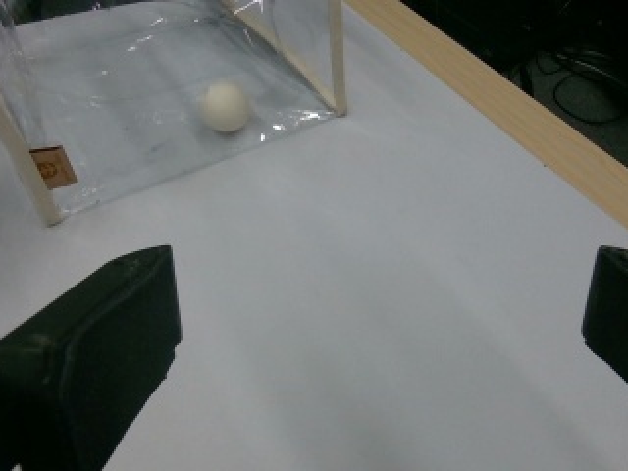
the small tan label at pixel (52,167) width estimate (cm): 2
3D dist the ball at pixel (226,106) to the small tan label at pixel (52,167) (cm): 13
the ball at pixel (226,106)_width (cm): 4
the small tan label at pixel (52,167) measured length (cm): 3
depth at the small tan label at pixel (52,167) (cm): 26
